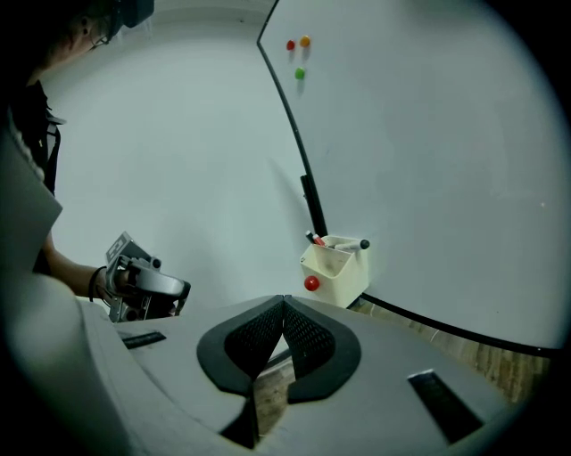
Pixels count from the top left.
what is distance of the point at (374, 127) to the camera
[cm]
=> around 15.1 centimetres
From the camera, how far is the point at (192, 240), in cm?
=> around 57.0 centimetres
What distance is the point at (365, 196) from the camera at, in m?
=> around 0.213 metres
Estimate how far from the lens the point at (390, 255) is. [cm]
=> around 20.0 centimetres
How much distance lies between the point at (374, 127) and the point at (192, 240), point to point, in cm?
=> around 74.6 centimetres
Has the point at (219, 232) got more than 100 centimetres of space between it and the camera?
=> nope
